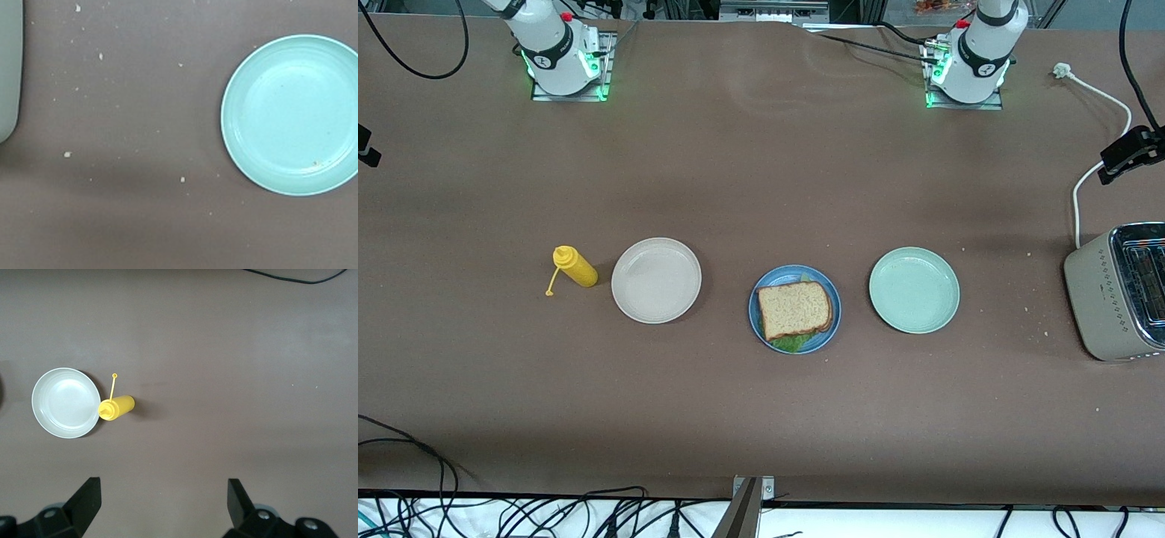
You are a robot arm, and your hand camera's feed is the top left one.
Along the viewing direction, how far away is pixel (187, 223), in metres? Just the number. -> 0.641
Along the viewing direction, how far away is pixel (43, 220), in metres? Just the number. -> 0.636
Along the viewing direction, how far away is pixel (326, 22), in metres? Just the number. -> 0.603
Along the viewing direction, how far away is pixel (192, 67), in metres? Just the number. -> 0.608
Along the viewing direction, how far away is pixel (196, 131), in metres? Just the number. -> 0.621
Along the viewing direction, how far away is pixel (322, 211), in metres? Just the number. -> 0.643
